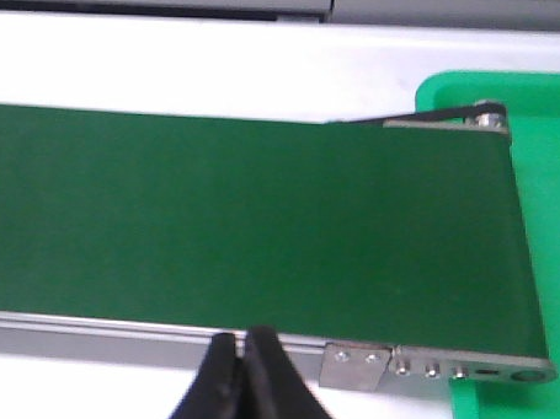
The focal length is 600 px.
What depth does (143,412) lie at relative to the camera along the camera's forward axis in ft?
1.173

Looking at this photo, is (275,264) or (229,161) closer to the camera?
(275,264)

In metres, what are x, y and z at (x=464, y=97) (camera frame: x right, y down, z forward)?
(0.140, -0.085, 0.475)

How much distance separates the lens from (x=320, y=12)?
1.809ft

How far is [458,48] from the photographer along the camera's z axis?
53.4 centimetres

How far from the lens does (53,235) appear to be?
33.9 centimetres

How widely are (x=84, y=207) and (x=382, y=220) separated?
174mm

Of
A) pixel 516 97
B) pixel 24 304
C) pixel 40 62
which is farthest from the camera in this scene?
pixel 40 62

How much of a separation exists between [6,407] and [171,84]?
27.6 cm

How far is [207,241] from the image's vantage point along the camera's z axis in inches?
13.44

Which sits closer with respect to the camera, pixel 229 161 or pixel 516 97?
pixel 229 161

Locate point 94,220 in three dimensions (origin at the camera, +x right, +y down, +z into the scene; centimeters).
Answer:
(-10.8, 0.6, 34.6)

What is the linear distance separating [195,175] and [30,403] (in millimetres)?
169

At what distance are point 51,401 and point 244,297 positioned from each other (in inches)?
5.54

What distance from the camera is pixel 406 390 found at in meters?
0.372

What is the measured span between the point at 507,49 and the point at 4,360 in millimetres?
461

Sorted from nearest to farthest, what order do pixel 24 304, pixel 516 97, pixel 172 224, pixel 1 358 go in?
1. pixel 24 304
2. pixel 172 224
3. pixel 1 358
4. pixel 516 97

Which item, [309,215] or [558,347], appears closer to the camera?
[309,215]

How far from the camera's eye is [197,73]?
50.8 centimetres

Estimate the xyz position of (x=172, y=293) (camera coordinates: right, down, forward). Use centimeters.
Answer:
(-5.8, 4.5, 32.4)

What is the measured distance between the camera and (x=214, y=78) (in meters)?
0.506

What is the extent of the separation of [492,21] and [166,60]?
28.8 cm

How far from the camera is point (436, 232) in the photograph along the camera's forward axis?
1.150 ft
